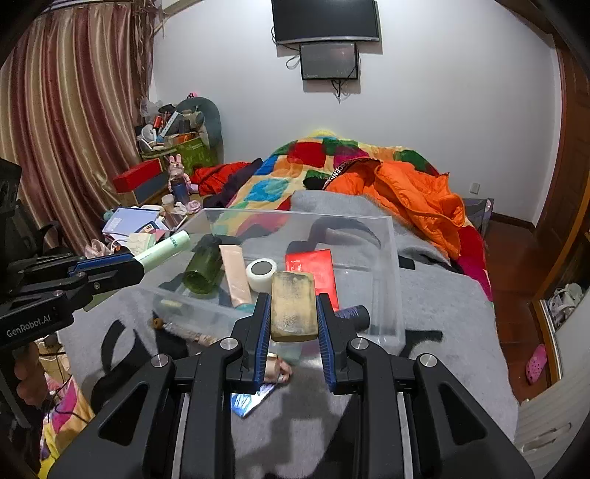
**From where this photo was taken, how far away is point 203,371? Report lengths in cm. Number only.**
6.2

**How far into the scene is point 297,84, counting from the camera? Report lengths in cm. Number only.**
139.6

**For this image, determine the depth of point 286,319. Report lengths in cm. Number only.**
11.1

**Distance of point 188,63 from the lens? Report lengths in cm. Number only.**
140.2

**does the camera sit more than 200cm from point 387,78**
No.

